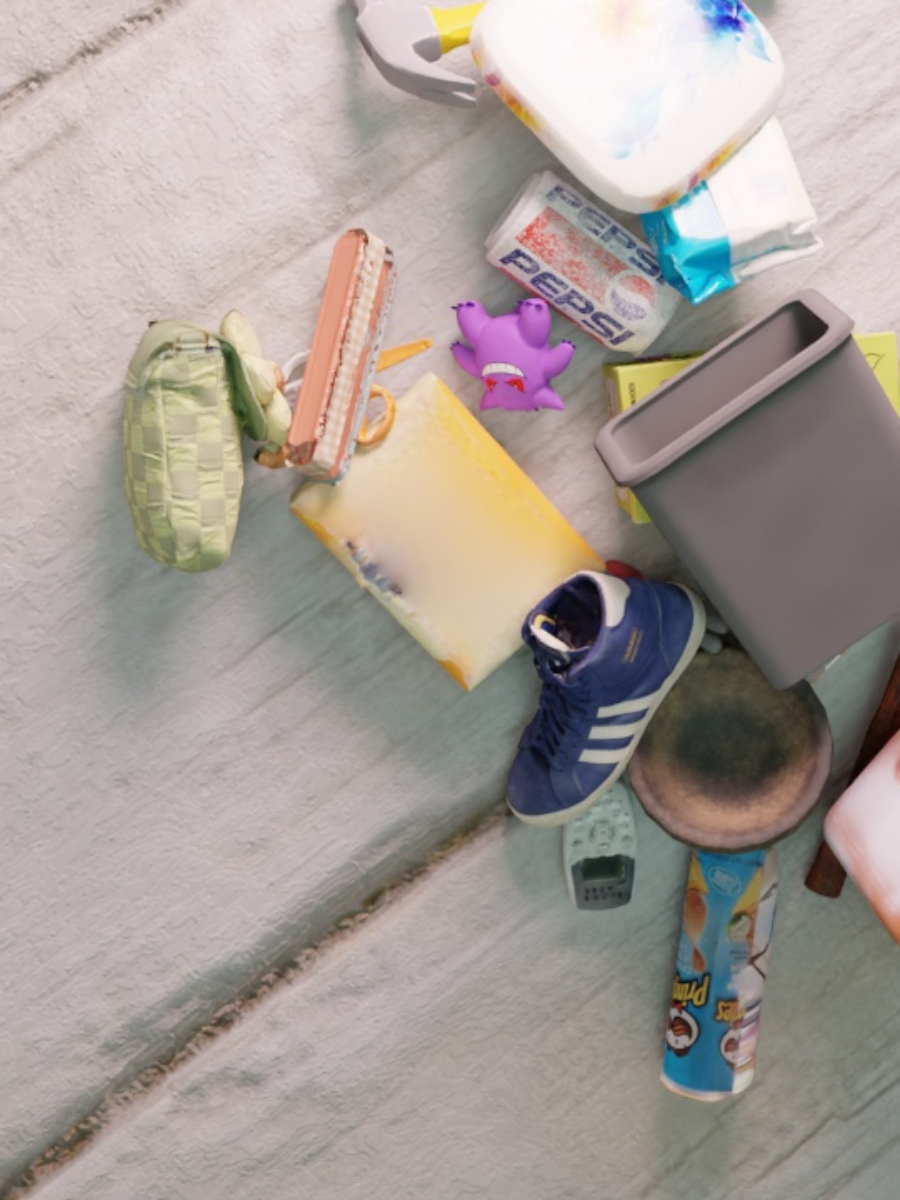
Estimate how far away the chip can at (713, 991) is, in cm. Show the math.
Edge pixels: (736, 854), (703, 1101)
Actual size across the view ~ 20.7 cm
Apparent size = sqrt((736 - 703)**2 + (1101 - 854)**2) = 249 px
Focal length ~ 1530 px
Distance = focal length * actual size / apparent size = 1530 * 20.7 / 249 = 127.2 cm
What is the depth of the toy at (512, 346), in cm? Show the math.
Edge pixels: (450, 349), (574, 349)
Actual size across the view ~ 9.2 cm
Apparent size = 574 - 450 = 124 px
Distance = focal length * actual size / apparent size = 1530 * 9.2 / 124 = 113.5 cm
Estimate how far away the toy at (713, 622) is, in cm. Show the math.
Edge pixels: (616, 559), (724, 648)
Actual size across the view ~ 11.0 cm
Apparent size = sqrt((724 - 616)**2 + (648 - 559)**2) = 140 px
Distance = focal length * actual size / apparent size = 1530 * 11.0 / 140 = 120.2 cm
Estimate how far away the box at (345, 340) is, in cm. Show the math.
Edge pixels: (374, 234), (312, 478)
Actual size across the view ~ 17.7 cm
Apparent size = sqrt((374 - 312)**2 + (478 - 234)**2) = 252 px
Distance = focal length * actual size / apparent size = 1530 * 17.7 / 252 = 107.5 cm
